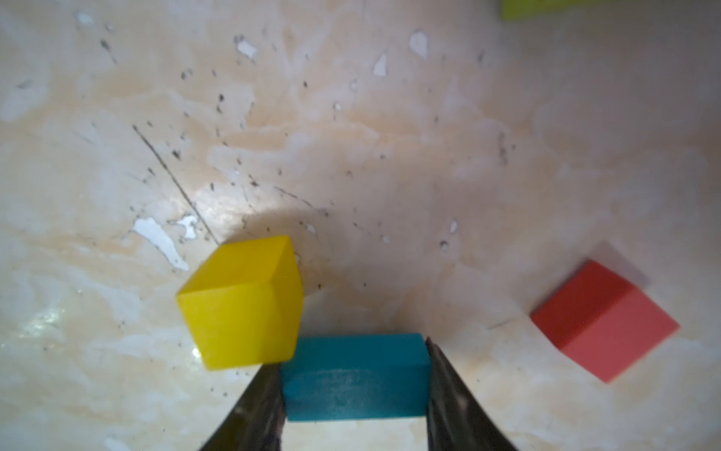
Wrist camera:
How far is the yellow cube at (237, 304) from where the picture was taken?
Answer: 2.5 in
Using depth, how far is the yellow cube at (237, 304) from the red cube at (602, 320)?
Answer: 4.5 in
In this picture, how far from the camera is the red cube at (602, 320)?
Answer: 3.3 in
